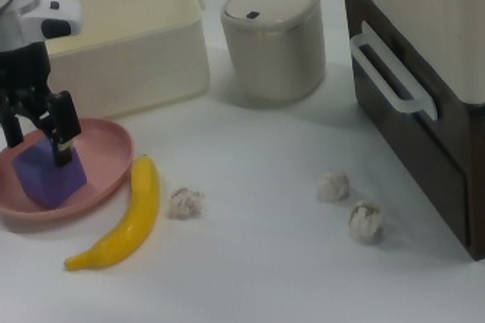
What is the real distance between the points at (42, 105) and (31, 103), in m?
0.016
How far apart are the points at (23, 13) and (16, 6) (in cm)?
1.1
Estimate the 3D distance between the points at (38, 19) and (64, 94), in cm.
10.0
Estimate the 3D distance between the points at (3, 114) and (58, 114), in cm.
10.3
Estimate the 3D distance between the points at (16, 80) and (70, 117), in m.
0.077
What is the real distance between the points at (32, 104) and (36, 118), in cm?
1.8
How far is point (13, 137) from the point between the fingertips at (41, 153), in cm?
4.6
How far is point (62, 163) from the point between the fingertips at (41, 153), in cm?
4.9
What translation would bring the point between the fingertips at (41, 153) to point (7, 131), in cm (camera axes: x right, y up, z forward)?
-4.4, 2.8, 0.4
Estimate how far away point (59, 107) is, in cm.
104.5
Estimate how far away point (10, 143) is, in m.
1.138
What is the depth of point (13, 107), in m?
1.091
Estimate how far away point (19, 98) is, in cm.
107.4
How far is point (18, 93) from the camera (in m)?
1.070
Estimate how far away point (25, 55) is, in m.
1.026
